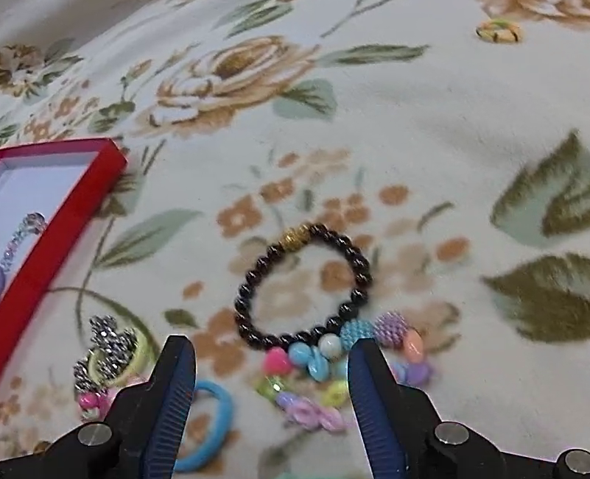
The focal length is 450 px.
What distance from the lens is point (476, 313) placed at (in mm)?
162

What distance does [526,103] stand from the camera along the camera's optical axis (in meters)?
0.208

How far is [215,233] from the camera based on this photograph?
0.810 ft

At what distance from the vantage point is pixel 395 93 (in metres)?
0.250

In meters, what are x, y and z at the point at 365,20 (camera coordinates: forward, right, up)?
(0.315, 0.056, 0.167)

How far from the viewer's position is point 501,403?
0.445ft

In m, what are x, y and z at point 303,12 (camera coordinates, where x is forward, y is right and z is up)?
(0.357, 0.010, 0.196)

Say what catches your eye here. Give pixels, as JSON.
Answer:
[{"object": "colourful bead bracelet", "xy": [317, 374]}, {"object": "blue hair tie", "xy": [210, 426]}]

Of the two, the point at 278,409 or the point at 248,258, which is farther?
the point at 248,258

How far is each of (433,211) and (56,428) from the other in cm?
21.8

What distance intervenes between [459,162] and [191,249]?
0.489 ft

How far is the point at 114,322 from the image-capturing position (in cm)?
23.6

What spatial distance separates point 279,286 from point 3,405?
192 mm

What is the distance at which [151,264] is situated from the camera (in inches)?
9.98

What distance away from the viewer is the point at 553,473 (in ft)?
0.224

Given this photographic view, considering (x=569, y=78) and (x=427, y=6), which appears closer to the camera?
(x=569, y=78)

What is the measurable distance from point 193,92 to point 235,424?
26.3 cm

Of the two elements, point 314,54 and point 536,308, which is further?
point 314,54
